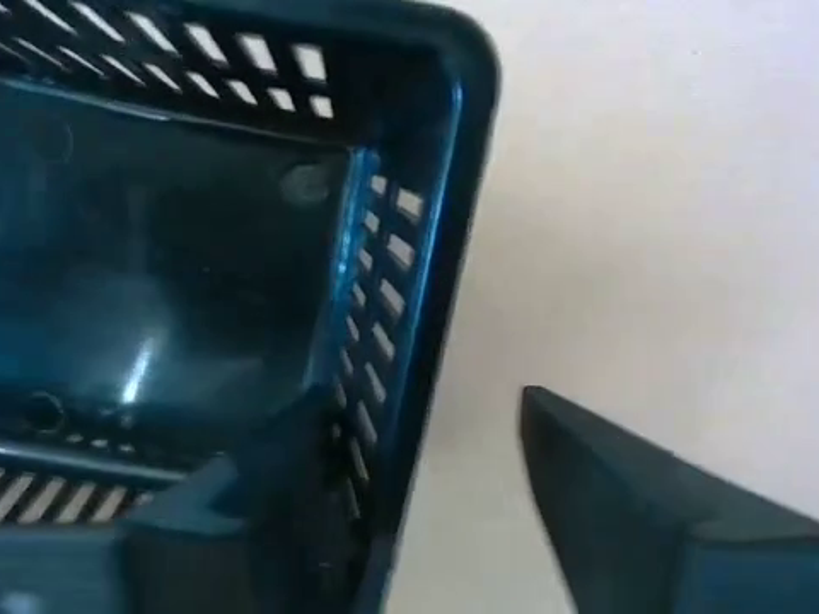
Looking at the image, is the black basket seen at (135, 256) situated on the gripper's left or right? Left
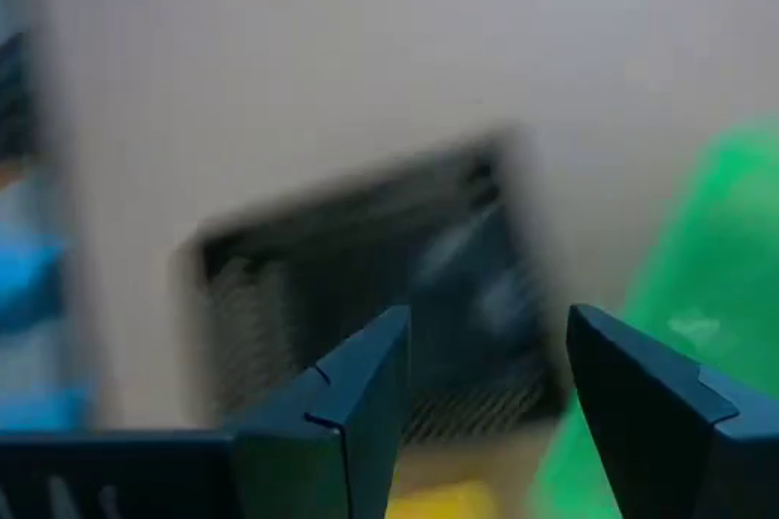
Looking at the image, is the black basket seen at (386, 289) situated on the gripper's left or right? Left
